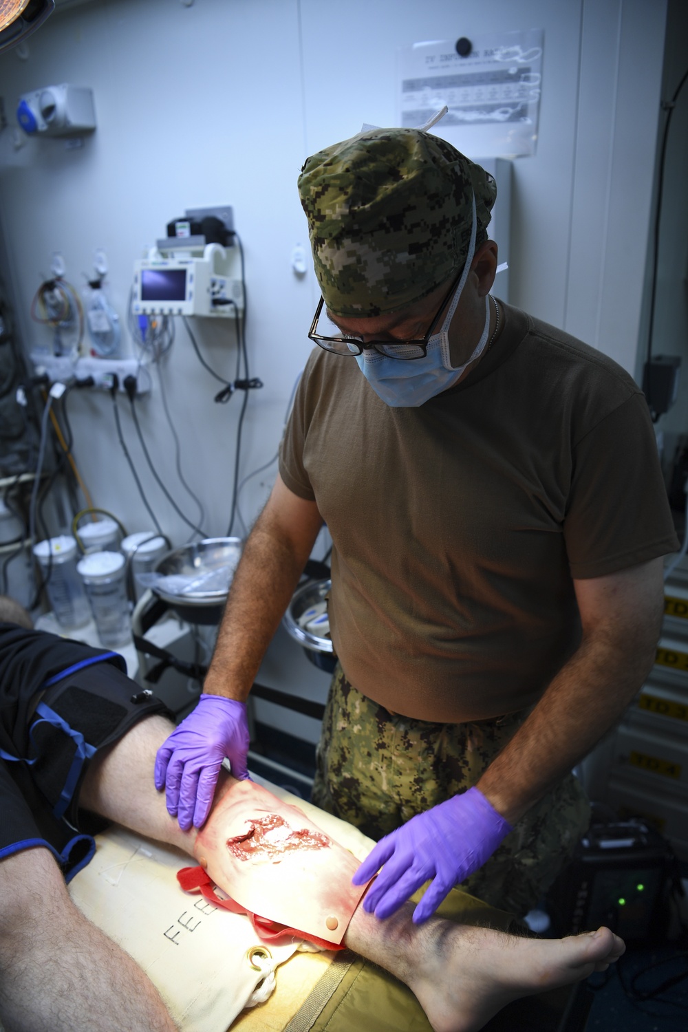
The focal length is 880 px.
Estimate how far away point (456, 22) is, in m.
1.741
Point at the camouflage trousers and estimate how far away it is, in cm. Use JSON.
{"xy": [427, 776], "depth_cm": 131.1}
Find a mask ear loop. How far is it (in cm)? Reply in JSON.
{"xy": [457, 296], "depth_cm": 105.5}
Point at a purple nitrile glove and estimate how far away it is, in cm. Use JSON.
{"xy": [432, 854], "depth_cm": 113.9}
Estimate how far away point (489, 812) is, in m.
1.141
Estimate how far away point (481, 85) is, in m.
1.754
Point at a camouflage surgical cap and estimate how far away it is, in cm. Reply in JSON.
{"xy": [391, 218], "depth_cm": 99.0}
